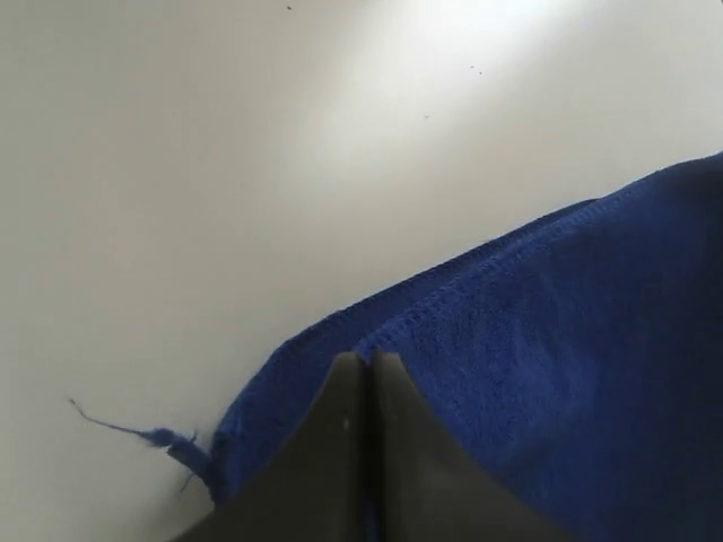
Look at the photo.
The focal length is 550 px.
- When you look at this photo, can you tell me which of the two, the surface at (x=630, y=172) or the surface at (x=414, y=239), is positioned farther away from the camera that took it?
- The surface at (x=630, y=172)
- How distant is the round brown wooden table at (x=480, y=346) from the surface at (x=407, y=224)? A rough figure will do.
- Round brown wooden table not found
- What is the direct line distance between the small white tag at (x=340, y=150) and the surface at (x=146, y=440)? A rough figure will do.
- Can't see any small white tag
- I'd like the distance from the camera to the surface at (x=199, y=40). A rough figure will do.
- 0.30 meters
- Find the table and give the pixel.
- (x=226, y=171)
